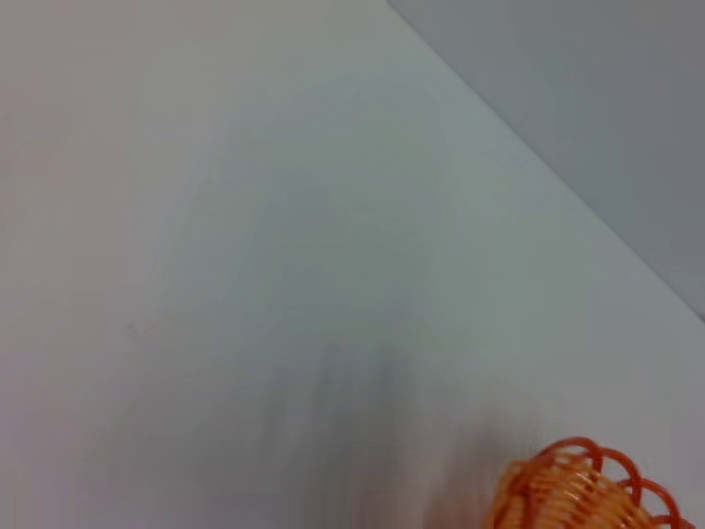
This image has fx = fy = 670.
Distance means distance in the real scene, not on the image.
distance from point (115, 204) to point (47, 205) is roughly 1.9 cm
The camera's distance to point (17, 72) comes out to 18.0 cm.
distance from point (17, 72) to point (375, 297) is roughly 13.8 cm
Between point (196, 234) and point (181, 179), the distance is 1.8 cm.
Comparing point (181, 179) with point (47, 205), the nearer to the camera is point (47, 205).
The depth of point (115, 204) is 18.7 cm.
